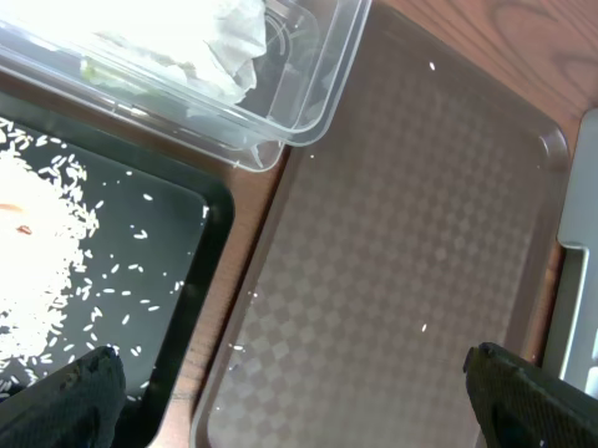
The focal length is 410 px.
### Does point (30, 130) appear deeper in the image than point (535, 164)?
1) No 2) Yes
1)

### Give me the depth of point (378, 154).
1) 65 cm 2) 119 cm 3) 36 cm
3)

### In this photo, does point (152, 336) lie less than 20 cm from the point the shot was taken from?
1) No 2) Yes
1)

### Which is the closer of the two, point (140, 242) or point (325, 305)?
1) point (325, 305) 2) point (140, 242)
2)

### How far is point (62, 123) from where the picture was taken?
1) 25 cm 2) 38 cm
1)

